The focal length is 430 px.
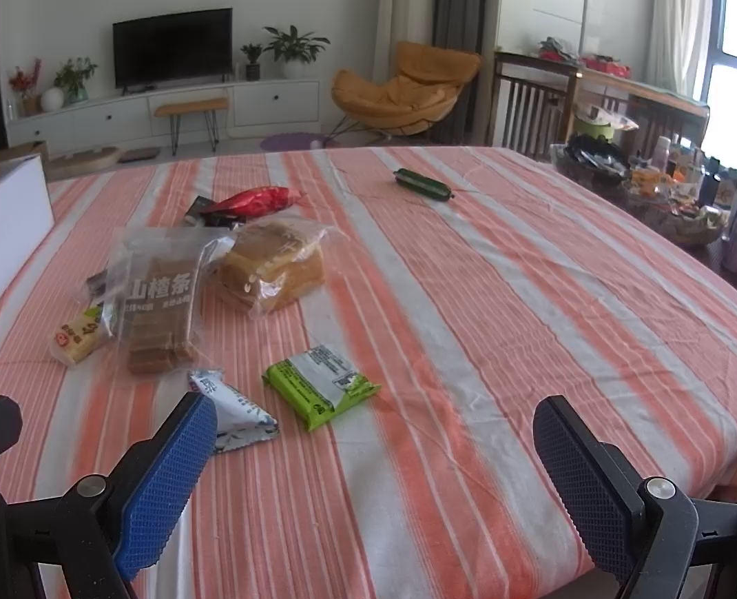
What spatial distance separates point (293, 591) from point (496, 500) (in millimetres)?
116

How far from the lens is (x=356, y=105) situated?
2.003 meters

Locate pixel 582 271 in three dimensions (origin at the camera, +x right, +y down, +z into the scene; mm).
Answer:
(230, -28, 417)

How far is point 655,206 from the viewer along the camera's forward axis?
0.662 m

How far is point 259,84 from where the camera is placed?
250.3 cm

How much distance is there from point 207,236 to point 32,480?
0.749 feet

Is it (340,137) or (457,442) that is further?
(340,137)

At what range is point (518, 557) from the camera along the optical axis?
0.580 feet

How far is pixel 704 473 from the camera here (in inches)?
8.30

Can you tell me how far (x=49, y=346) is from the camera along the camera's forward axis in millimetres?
276

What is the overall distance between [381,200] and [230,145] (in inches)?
92.78

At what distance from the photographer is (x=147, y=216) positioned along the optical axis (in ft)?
1.578

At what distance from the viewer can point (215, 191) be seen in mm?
549

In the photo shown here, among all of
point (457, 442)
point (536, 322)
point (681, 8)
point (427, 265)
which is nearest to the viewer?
point (457, 442)

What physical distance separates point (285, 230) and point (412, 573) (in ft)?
0.894

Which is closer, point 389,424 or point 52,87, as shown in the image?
point 389,424

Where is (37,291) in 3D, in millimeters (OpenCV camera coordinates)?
(-334, -3, 334)

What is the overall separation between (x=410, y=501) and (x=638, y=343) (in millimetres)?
252

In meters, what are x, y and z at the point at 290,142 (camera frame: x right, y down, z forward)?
(-0.488, -0.972, 2.494)

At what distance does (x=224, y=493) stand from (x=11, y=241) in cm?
38.2

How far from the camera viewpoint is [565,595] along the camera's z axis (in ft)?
0.557

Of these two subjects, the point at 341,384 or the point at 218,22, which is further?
the point at 218,22

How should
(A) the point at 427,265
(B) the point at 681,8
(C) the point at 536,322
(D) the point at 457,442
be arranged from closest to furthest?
(D) the point at 457,442, (C) the point at 536,322, (A) the point at 427,265, (B) the point at 681,8
